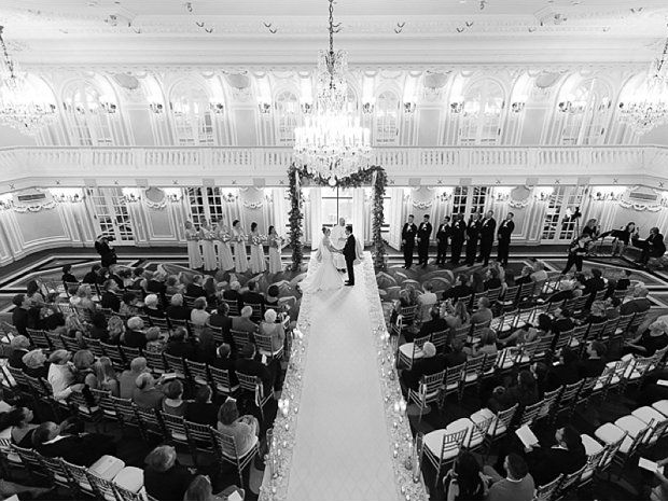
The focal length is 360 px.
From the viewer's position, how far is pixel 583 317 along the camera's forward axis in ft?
31.4

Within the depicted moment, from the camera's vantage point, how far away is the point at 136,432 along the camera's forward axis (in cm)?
665

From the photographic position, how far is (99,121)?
49.8 ft

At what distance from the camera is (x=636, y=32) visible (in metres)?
11.8

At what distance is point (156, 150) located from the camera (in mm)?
14757

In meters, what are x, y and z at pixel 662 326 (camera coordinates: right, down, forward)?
(6.72, 1.57, 7.28)

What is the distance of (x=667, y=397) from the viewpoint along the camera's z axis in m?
6.22

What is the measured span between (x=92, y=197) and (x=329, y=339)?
13.3 metres

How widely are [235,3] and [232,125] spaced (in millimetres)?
5923

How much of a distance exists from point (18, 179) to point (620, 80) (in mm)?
23830

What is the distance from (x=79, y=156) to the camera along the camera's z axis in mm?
14689

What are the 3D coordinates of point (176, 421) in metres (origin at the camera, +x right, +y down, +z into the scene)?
(-2.44, 2.65, 5.65)

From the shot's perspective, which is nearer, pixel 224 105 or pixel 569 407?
pixel 569 407

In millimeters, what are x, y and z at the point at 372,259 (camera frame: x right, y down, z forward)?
(1508, 341, 14205)

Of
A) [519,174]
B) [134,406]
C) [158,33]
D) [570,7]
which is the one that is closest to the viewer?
[134,406]

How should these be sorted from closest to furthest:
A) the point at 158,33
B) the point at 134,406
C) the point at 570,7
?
the point at 134,406 → the point at 570,7 → the point at 158,33

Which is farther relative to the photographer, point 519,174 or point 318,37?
point 519,174

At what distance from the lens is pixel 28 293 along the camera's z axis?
31.3ft

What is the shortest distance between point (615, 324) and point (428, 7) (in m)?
9.51

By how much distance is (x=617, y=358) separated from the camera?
717cm

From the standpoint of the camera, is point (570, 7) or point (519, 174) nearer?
point (570, 7)

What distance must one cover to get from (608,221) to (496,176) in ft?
20.4

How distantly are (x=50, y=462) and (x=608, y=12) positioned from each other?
592 inches
